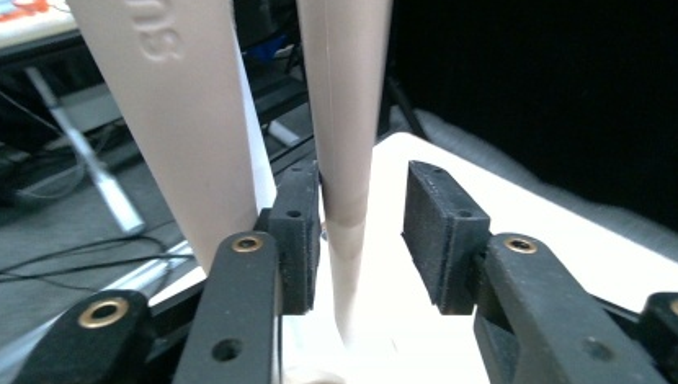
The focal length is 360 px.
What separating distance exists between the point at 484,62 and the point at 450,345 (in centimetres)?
123.8

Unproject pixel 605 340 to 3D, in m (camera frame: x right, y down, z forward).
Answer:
(0.038, 0.021, 0.051)

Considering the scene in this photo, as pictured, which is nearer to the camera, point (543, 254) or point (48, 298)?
point (543, 254)

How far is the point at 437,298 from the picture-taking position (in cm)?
8.6

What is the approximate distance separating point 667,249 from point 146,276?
69.58 inches

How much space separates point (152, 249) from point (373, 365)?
116.8 centimetres

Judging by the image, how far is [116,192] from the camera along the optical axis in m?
1.46

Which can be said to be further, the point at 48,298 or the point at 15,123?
the point at 15,123

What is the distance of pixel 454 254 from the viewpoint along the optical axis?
0.08 m

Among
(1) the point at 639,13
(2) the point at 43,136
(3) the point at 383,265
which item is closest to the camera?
(3) the point at 383,265

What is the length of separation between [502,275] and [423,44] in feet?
5.22

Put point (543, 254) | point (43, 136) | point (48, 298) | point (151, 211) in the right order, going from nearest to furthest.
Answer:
point (543, 254)
point (48, 298)
point (151, 211)
point (43, 136)

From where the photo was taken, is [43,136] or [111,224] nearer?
[111,224]

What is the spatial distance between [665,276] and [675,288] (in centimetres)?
1.5

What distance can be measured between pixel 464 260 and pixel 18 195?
1.88 metres

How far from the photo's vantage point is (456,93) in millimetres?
1521

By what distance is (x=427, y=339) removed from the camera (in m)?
0.38

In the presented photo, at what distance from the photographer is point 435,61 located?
149.8 centimetres

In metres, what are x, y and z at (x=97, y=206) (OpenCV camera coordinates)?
(-0.991, 0.060, 1.444)

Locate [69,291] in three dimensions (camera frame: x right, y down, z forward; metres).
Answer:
(-0.896, 0.332, 1.171)

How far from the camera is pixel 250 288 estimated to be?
6.0cm

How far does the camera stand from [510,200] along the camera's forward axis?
1.733 ft

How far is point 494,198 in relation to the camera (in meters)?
0.53
